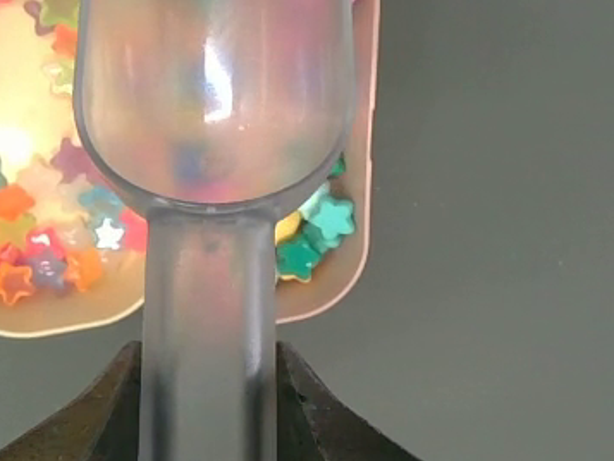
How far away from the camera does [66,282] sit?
32.3 centimetres

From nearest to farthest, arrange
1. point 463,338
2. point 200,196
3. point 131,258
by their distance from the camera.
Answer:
point 200,196, point 131,258, point 463,338

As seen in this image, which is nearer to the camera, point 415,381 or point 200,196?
point 200,196

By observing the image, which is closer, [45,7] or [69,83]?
[45,7]

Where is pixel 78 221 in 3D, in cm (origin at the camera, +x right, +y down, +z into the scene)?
(-11.2, -0.5, 32.1)

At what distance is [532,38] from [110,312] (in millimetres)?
268

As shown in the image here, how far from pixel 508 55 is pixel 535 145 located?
2.42 inches

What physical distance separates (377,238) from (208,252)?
11.27 inches

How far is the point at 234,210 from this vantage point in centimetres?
12.5

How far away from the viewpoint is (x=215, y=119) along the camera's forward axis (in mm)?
125

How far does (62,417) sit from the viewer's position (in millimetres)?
95

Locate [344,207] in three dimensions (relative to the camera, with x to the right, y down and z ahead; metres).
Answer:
(0.018, -0.011, 0.346)

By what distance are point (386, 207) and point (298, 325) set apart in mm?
88

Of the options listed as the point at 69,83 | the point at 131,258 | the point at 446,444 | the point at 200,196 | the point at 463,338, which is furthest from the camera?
the point at 446,444

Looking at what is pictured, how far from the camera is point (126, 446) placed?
92 mm

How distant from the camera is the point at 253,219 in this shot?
12.7cm

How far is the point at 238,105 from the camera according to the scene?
0.412 ft

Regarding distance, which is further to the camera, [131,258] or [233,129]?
[131,258]

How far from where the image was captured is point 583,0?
38.9cm

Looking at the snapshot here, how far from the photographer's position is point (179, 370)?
121 millimetres

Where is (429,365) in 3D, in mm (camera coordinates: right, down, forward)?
(82, 92, 465)

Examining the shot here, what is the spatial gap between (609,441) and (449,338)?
22.2 cm

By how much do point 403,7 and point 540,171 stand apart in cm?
14.3
